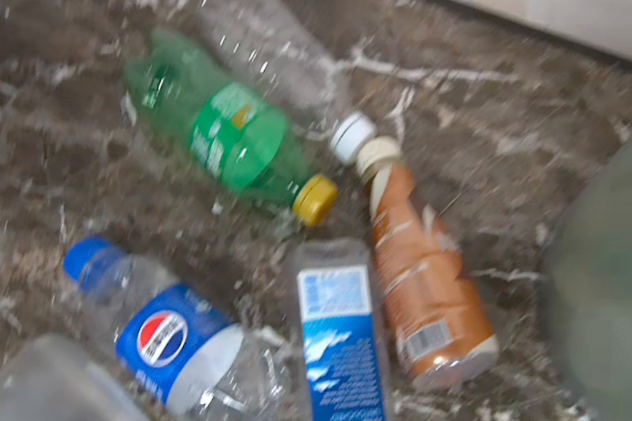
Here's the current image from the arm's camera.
Work out which of the Pepsi-labelled bottle at column 200, row 363 and the green bottle at column 196, row 104 is closer to the camera.
[a] the green bottle
[b] the Pepsi-labelled bottle
[b]
How long does the green bottle at column 196, row 104 measure from end to end?
[a] 80 mm
[b] 156 mm
[c] 592 mm
[d] 304 mm
[b]
I'd like to know the width of the green bottle at column 196, row 104.
[a] 56 mm
[b] 113 mm
[a]
What depth would a depth sensor at the camera report for the brown bottle at column 443, row 330?
[a] 553 mm
[b] 269 mm
[b]
